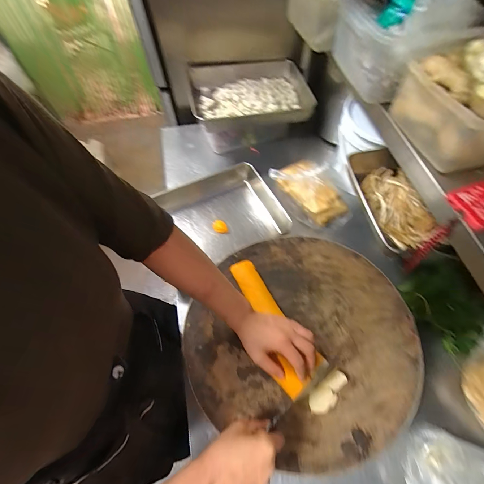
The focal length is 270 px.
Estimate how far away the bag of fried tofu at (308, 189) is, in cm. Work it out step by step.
Edge pixels: (289, 164), (336, 220)
Real span ≈ 19.8 cm
Span in pixels = √((336 − 289)² + (220 − 164)²) = 73 px
Distance from the camera = focal length × real span / span in pixels = 270 × 19.8 / 73 = 73.2 cm
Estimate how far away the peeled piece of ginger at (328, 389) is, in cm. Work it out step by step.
Edge pixels: (345, 375), (311, 412)
Real span ≈ 9.2 cm
Span in pixels = √((345 − 311)² + (412 − 375)²) = 50 px
Distance from the camera = focal length × real span / span in pixels = 270 × 9.2 / 50 = 49.7 cm
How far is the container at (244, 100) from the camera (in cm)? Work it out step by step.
Edge pixels: (190, 105), (316, 105)
Real span ≈ 41.3 cm
Span in pixels = 316 − 190 = 126 px
Distance from the camera = focal length × real span / span in pixels = 270 × 41.3 / 126 = 88.5 cm
